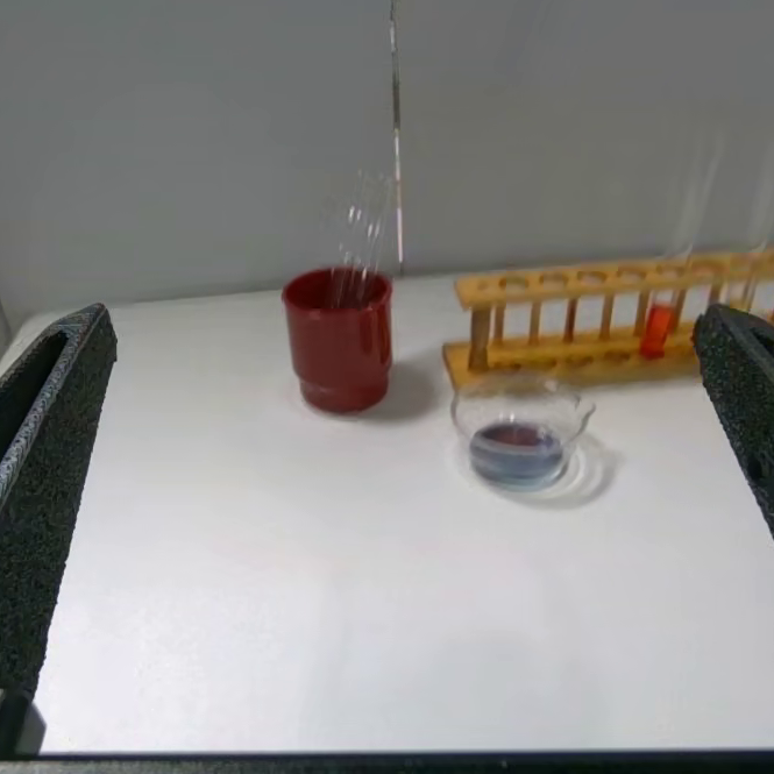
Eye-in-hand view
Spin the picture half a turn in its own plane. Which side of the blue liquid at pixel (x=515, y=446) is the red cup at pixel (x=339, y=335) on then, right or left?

right

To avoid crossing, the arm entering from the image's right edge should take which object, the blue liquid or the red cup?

the blue liquid

